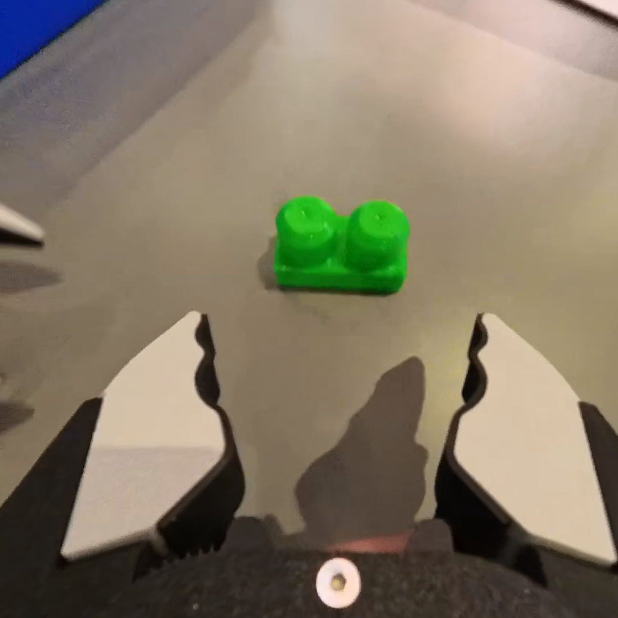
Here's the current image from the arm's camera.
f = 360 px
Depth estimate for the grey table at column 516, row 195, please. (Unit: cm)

Maybe 20.0 centimetres.

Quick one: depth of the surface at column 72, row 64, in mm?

Maybe 253 millimetres.

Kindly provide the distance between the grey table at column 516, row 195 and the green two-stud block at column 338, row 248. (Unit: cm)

About 11.5 centimetres.

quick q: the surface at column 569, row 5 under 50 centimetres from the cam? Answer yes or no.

yes

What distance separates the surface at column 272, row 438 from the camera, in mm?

I'd say 163 millimetres.

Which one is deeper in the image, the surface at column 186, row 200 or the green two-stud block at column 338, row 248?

The surface at column 186, row 200, I'd say.

